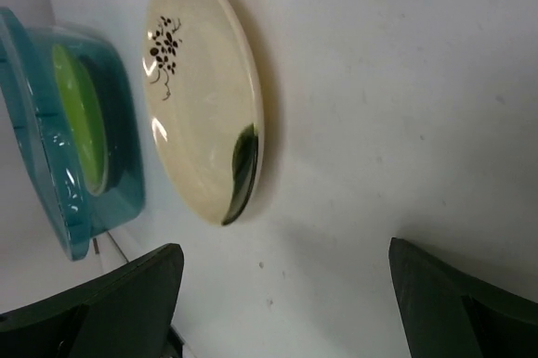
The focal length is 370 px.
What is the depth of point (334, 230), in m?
0.175
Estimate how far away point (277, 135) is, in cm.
19.1
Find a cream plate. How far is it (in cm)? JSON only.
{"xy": [201, 78], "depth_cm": 23.4}
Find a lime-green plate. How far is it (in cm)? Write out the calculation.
Pixel: (79, 99)
Edges: (64, 47), (104, 188)
Size in the image = √((104 - 64)² + (188 - 47)²) = 147 px
Actual size ≈ 13.0 cm
Depth = focal length × actual size / size in the image = 370 × 13.0 / 147 = 32.7 cm
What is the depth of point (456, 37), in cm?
11.0
